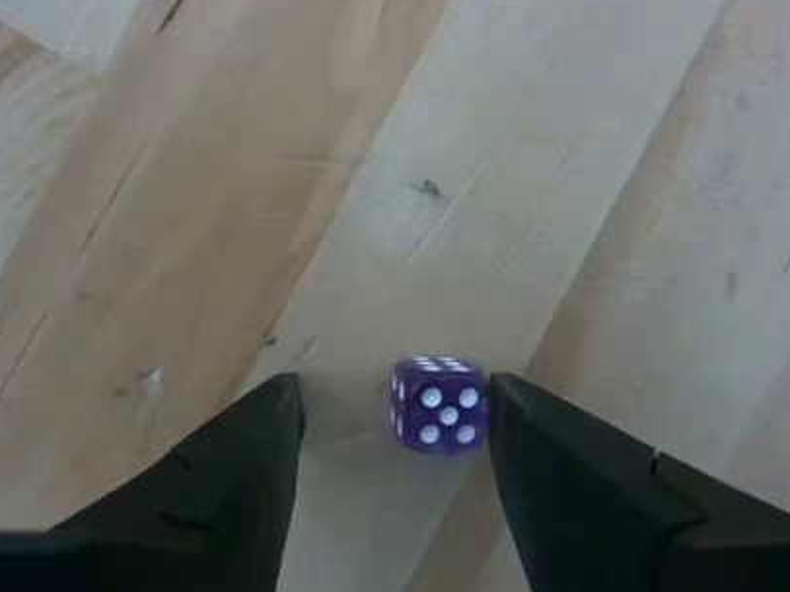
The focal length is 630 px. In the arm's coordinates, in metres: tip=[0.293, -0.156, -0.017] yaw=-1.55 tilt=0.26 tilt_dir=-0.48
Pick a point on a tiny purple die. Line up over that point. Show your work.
Tiny purple die: pixel (440, 413)
Going straight down, the gripper lands at: (398, 395)
Error right in the image ≈ 0.004 m
Error up in the image ≈ 0.002 m
Image right, in the arm's axes = (cos(yaw), sin(yaw)) = (cos(-1.55), sin(-1.55)) = (0.021, -1.000)
Image up, in the arm's axes = (-sin(yaw), cos(yaw)) = (1.000, 0.021)
Move = error right × image right + error up × image up = 0.004 × (0.021, -1.000) + 0.002 × (1.000, 0.021) = (0.002, -0.004) m
Goal = tip + move = (0.293, -0.156) + (0.002, -0.004) = (0.295, -0.160) m
Distance to move = √(0.002² + (-0.004)²) = 0.004 m
Lined up to begin with (within 0.02 m)? 0.004 < 0.02, so yes
